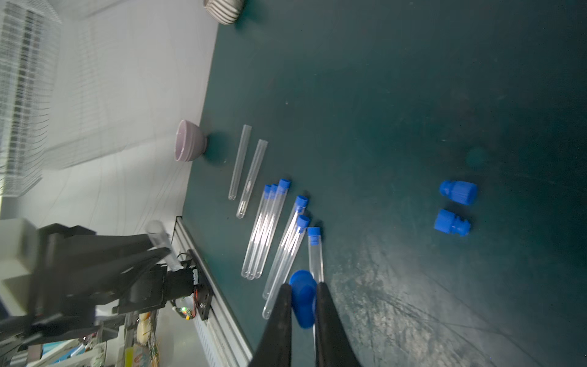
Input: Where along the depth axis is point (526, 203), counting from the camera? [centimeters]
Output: 13.6 cm
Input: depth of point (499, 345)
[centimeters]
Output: 13.6 cm
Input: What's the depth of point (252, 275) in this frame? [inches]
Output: 13.8 in
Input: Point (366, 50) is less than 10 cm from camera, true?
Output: no
